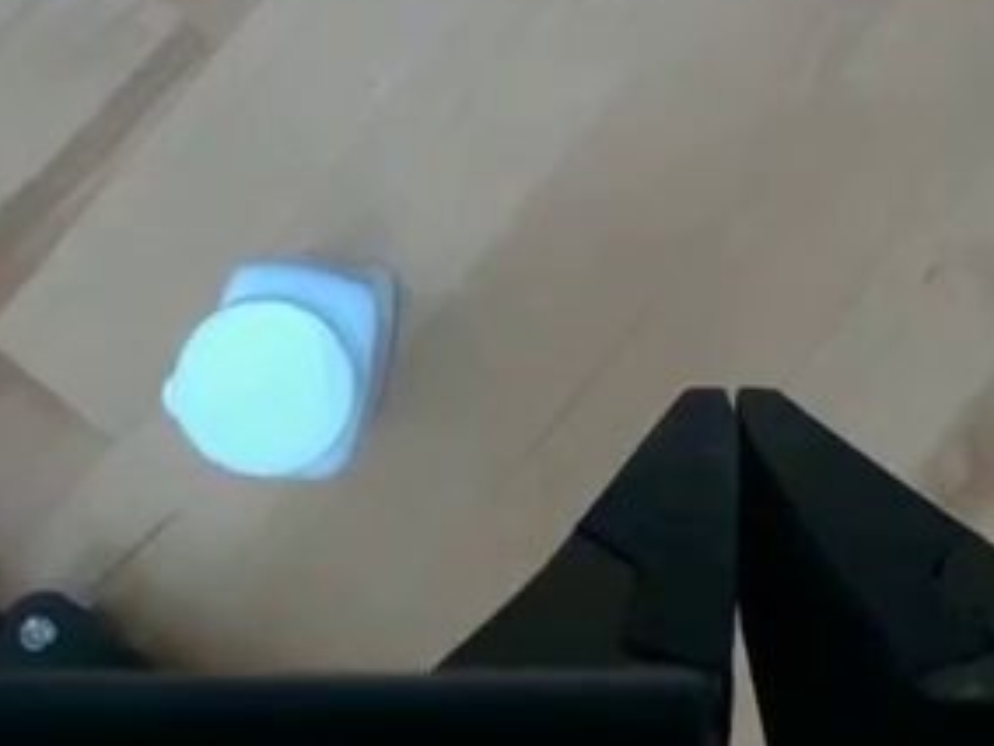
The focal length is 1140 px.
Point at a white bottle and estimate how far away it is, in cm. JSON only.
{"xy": [278, 373], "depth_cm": 24.7}
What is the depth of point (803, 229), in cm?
34.2
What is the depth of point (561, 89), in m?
0.334
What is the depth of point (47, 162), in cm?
32.2
